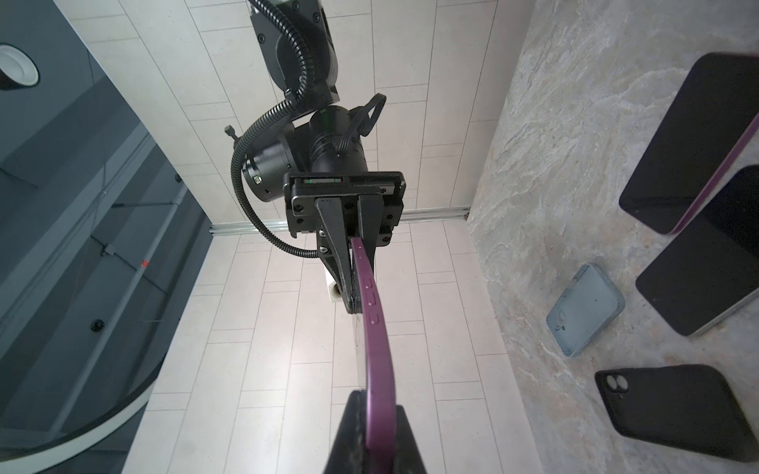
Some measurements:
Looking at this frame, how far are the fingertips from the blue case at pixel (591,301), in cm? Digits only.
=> 44.4
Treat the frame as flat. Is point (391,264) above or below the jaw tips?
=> above
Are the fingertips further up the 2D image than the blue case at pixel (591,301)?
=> no
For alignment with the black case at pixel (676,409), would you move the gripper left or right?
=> right
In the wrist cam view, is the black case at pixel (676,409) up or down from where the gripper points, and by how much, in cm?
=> down: 17.6
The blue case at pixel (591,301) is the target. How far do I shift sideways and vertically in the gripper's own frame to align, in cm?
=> right: 33.5, down: 14.6
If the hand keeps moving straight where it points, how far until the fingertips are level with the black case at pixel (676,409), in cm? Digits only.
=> 11.7
